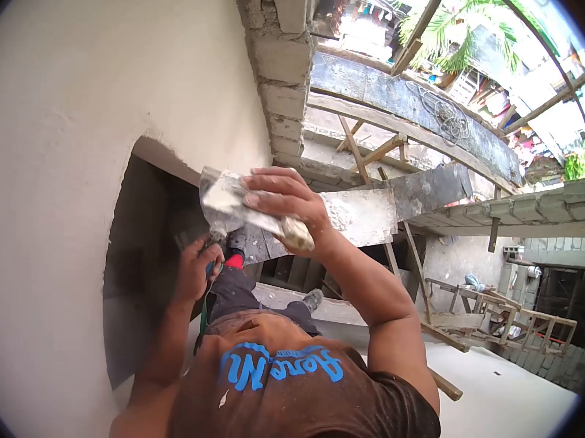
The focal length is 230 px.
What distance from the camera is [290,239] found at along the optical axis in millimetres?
211

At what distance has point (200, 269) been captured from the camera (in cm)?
37.5

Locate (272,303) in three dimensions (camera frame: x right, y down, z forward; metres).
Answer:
(-0.125, 0.554, 1.406)

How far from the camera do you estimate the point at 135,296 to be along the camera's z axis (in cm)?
156.9

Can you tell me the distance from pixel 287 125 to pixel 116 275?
5.451 ft

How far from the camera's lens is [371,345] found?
0.317 m

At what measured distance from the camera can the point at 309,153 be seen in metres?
2.662

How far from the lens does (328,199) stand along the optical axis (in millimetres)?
1417

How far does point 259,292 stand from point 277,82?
1.157m

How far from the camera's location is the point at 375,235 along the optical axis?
1424 millimetres

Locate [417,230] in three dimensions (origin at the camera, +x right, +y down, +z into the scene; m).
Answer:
(1.543, 0.150, 2.468)

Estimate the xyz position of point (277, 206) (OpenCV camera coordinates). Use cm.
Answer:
(-1.5, -1.3, 23.3)

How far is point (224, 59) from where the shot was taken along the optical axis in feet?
1.112

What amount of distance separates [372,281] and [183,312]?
34.5 cm

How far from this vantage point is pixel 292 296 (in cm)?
137.5
